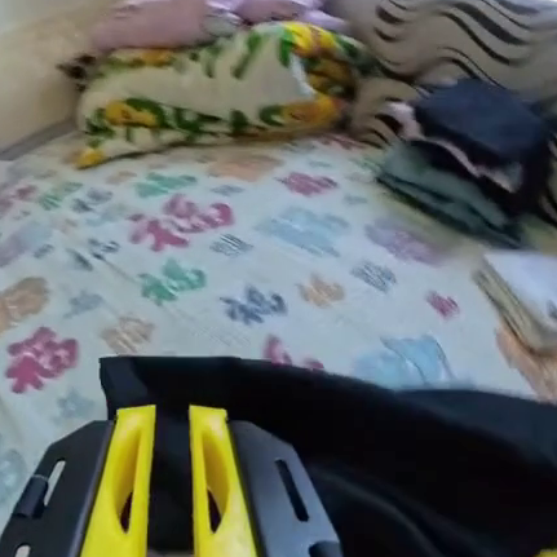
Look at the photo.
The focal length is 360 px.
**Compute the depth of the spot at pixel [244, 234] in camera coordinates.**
The spot at pixel [244, 234] has a depth from the camera of 0.73 m.

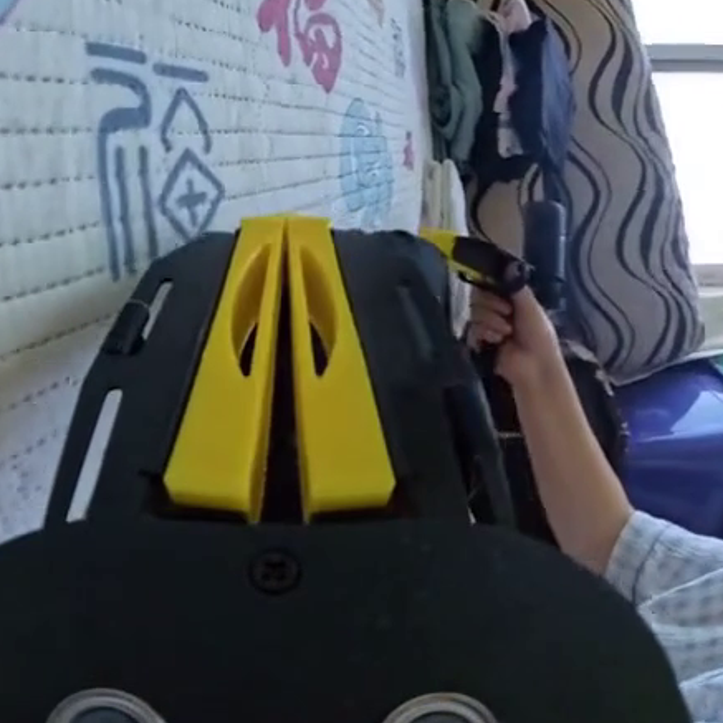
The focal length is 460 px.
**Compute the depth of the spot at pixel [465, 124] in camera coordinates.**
The spot at pixel [465, 124] has a depth from the camera of 0.75 m.

